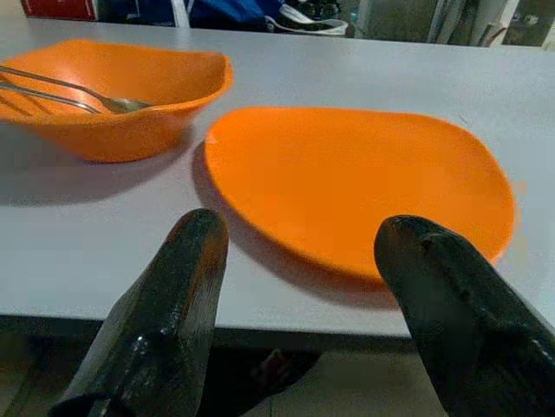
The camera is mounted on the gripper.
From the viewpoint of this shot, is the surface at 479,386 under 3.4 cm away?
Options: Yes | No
No
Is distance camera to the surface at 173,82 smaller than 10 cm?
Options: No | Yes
No
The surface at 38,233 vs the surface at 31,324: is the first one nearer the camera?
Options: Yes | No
No
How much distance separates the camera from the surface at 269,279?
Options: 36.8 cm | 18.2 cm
18.2 cm
